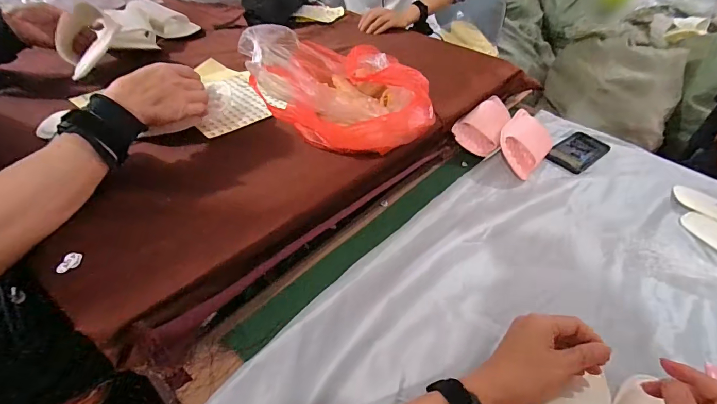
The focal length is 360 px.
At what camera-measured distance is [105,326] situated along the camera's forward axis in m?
0.330

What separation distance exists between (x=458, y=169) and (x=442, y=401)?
48.7 cm

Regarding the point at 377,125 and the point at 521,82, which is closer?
the point at 377,125

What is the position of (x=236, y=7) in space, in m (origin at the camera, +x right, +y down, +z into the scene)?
(-0.348, -0.553, 1.040)

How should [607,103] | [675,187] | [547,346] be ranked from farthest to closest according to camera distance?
[607,103] → [675,187] → [547,346]

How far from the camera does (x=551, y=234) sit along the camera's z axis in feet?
1.996

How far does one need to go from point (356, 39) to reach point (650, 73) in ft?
4.846

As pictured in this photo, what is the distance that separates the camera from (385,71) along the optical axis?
43.2 cm

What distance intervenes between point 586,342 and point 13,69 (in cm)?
91.9

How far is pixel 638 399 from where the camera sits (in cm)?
36.7

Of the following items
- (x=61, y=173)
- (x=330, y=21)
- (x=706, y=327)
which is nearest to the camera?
(x=61, y=173)

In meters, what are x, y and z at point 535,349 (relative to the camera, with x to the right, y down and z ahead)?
(0.172, 0.143, 0.353)

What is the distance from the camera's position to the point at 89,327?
1.068 ft

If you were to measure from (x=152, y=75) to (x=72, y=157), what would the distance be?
0.138 metres

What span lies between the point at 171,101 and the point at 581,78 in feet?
5.671

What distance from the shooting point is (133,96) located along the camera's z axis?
0.451 m

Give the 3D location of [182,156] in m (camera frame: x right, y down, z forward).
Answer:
(-0.246, -0.063, 0.508)

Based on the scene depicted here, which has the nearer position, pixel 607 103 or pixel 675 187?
pixel 675 187

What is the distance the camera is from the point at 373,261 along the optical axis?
50.2 cm

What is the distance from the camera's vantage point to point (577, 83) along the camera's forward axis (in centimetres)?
162.4

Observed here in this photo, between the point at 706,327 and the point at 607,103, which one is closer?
the point at 706,327

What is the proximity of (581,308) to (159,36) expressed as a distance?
0.959 m

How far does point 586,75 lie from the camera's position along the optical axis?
1.600 meters
